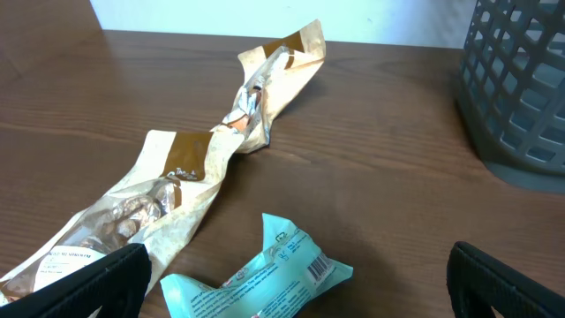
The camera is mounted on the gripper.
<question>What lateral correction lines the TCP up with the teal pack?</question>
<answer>About 0.6 cm right, I think.</answer>
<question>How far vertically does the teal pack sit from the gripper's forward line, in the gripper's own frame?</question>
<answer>That's 7.9 cm down, gripper frame.</answer>
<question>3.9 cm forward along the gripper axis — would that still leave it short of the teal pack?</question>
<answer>Yes.</answer>
